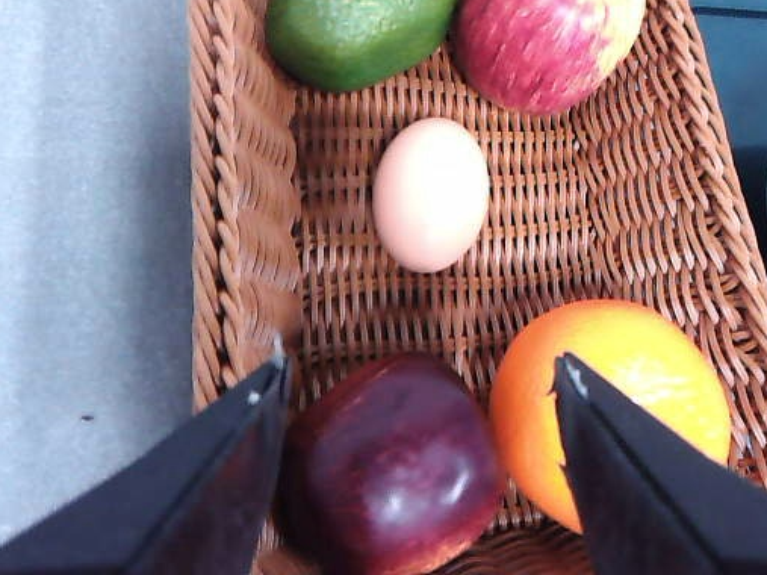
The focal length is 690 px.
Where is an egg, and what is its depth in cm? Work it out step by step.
Location: (430, 189)
Opposite edges: (431, 118), (431, 271)
Span in pixels = 271 - 118 = 153 px
True span ~ 5.7 cm
Depth = focal length * true span / span in pixels = 690 * 5.7 / 153 = 25.7 cm
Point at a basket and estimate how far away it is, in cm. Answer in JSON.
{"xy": [614, 200], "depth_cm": 29.5}
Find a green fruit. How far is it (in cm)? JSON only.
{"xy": [359, 11], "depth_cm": 24.5}
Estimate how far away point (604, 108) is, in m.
0.31
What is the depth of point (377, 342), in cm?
26.0
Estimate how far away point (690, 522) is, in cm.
7.6
